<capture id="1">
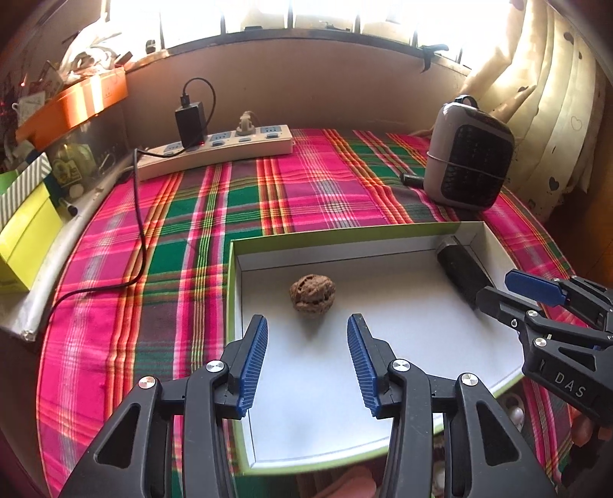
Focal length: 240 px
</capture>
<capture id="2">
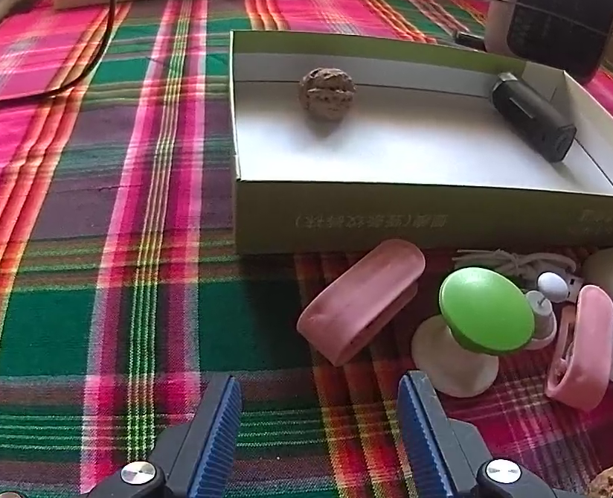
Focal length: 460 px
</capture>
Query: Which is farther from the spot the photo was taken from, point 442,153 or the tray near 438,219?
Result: point 442,153
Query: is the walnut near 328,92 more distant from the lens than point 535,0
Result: no
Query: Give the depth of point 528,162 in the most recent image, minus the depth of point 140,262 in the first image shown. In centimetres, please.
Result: 6 centimeters
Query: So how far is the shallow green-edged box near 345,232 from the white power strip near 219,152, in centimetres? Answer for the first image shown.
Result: 24 centimeters
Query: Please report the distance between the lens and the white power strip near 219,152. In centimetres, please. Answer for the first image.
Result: 30 centimeters
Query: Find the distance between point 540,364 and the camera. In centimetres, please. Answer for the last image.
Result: 15 centimeters
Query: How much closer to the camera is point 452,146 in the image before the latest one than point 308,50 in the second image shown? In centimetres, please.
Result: 6 centimeters
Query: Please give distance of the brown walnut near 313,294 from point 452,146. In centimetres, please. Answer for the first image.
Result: 22 centimeters
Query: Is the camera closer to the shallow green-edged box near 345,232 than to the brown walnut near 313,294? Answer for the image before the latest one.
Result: no
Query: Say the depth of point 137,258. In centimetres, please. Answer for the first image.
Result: 19 centimeters
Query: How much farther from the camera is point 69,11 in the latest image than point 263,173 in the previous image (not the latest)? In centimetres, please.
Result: 8 centimeters
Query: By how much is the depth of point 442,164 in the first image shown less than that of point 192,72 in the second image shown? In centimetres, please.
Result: 5 centimeters
